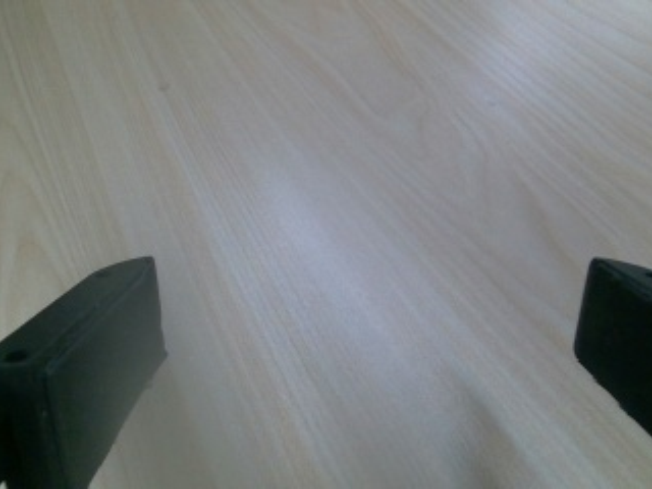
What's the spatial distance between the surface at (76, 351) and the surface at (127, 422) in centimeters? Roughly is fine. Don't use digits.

Nine centimetres

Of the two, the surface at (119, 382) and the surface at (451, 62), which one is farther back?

The surface at (451, 62)

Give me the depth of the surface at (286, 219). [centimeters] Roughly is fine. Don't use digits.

Eighteen centimetres

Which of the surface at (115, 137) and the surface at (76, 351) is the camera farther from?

The surface at (115, 137)

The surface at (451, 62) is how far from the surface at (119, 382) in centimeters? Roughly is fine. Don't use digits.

Twenty-one centimetres

